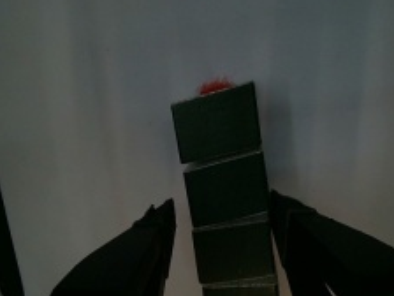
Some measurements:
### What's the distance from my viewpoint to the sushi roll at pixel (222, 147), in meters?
0.119 m or so.

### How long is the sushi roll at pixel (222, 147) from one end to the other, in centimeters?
around 3.6 cm

